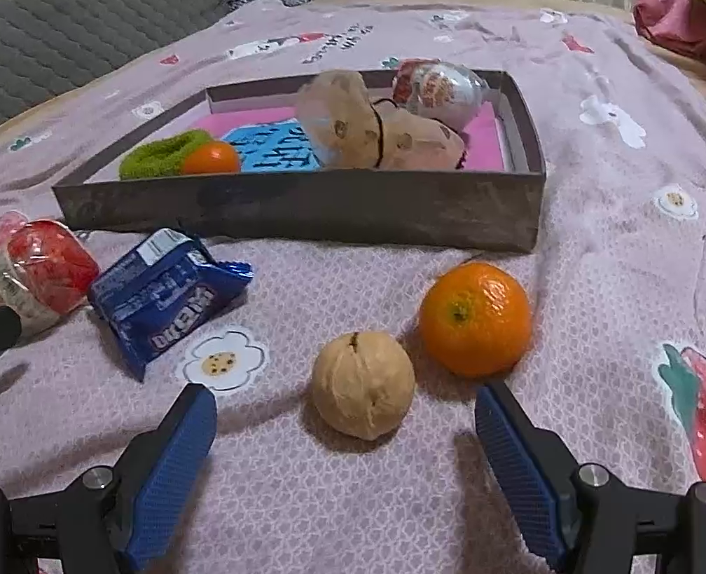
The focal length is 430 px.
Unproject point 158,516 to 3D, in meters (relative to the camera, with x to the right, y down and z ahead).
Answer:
(-0.040, 0.048, 0.074)

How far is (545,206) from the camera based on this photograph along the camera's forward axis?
0.211 meters

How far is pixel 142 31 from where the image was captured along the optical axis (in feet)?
2.936

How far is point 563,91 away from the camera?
1.203ft

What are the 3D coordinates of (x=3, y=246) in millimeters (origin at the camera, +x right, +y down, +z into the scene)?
(-181, -20, 168)

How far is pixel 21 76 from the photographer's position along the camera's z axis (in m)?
0.594

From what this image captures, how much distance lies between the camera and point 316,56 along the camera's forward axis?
1.763 ft

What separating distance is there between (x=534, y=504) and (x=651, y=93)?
1.608 feet

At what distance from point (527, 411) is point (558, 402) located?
0.012 metres

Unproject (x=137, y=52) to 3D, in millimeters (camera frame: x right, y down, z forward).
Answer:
(-560, -604, 894)

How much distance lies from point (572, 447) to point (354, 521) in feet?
0.227

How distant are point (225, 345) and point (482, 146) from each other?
20.1 cm

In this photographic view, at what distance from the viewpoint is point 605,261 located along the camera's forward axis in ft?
0.574

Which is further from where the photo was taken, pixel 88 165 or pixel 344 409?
pixel 88 165

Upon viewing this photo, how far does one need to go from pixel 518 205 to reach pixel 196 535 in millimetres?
175

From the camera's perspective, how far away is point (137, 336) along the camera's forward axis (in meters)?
0.159

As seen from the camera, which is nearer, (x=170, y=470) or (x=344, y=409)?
(x=170, y=470)

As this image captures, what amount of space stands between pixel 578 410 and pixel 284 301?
0.122 m

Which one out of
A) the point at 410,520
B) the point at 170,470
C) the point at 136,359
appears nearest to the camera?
the point at 170,470

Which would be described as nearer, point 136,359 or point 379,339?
point 379,339

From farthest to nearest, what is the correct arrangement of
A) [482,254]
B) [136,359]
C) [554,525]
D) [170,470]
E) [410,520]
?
[482,254] > [136,359] > [410,520] > [170,470] > [554,525]

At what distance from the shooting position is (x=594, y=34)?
570 millimetres

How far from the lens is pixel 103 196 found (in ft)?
0.743
